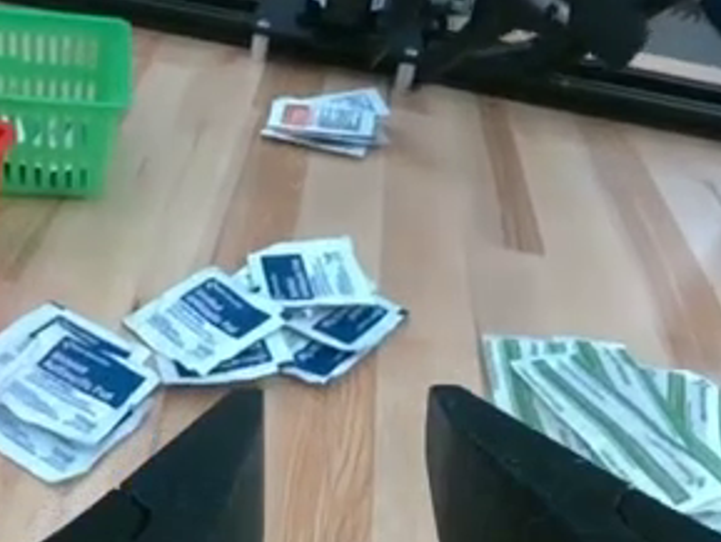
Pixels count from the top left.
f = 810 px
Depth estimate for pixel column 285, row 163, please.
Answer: Roughly 46.5 centimeters.
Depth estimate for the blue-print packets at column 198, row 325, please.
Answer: Roughly 32.2 centimeters.
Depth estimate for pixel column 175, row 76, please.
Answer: Roughly 53.4 centimeters.
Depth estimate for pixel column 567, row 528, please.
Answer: Roughly 6.9 centimeters.
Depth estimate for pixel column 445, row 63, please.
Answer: Roughly 61.0 centimeters.
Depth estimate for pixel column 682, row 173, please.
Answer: Roughly 56.9 centimeters.
